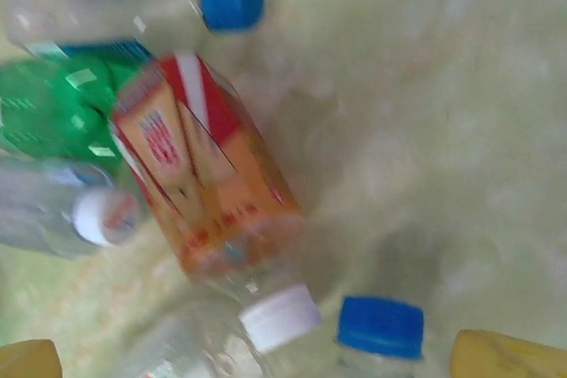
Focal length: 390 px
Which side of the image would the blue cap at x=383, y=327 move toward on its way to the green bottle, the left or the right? Left.
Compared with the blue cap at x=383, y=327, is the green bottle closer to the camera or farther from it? Farther.
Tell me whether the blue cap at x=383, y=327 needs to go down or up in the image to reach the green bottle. Up.
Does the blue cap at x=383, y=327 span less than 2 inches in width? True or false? True.
